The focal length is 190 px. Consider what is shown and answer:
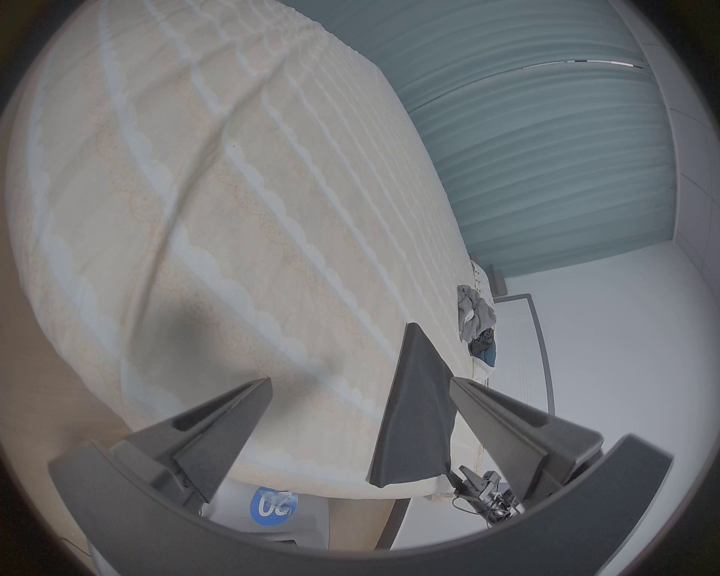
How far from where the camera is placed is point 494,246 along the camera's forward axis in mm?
1493

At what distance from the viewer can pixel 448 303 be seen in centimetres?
52.5

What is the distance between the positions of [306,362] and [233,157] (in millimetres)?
172

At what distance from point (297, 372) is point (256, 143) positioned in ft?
0.642

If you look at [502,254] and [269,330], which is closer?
[269,330]

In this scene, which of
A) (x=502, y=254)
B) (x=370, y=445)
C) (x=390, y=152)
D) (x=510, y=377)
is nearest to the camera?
(x=370, y=445)

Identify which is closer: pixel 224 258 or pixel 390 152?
pixel 224 258

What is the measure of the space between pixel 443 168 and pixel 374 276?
4.822 ft

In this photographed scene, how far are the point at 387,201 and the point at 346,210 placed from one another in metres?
0.128

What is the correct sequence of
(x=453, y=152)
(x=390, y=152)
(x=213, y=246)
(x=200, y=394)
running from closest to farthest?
(x=200, y=394)
(x=213, y=246)
(x=390, y=152)
(x=453, y=152)

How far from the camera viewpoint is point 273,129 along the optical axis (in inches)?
5.85

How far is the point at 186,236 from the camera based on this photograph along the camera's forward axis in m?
0.089

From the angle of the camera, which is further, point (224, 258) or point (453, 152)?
point (453, 152)

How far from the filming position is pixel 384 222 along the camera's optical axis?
29.2 cm

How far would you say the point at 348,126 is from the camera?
0.265 meters

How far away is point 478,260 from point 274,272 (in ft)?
6.401

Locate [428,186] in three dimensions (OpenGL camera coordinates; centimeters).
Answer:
(26.1, 38.2, -65.4)

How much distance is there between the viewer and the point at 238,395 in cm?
6.7

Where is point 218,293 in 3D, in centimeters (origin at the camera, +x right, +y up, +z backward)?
(-8.4, -0.3, -10.2)

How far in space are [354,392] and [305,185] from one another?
8.26 inches

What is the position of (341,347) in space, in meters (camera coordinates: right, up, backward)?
(-0.016, -0.055, -0.176)

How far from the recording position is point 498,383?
1.031 metres

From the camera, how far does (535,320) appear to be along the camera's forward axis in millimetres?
1175
